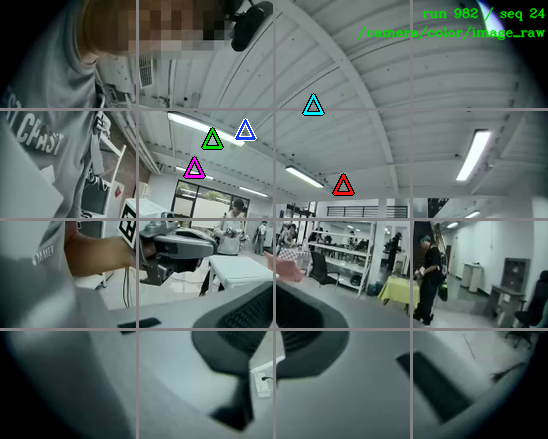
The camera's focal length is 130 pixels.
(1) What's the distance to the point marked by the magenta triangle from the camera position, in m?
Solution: 3.34
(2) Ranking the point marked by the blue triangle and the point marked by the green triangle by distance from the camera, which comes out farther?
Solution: point marked by the green triangle
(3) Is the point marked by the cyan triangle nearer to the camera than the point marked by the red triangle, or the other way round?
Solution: point marked by the cyan triangle
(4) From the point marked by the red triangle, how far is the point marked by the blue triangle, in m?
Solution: 2.42
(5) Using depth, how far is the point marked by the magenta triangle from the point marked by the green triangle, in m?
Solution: 1.73
